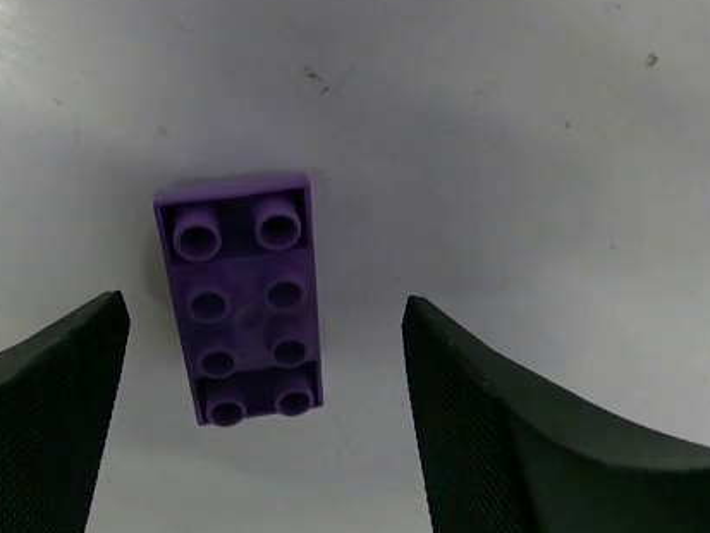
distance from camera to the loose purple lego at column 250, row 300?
5.8 inches or so.
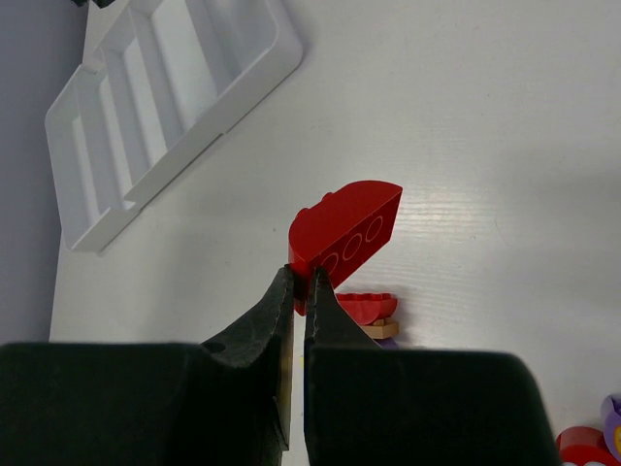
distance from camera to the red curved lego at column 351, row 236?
6.0 inches or so.
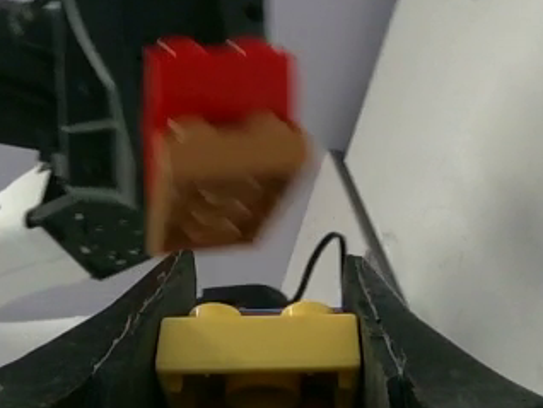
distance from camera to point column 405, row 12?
23.7 inches or so.
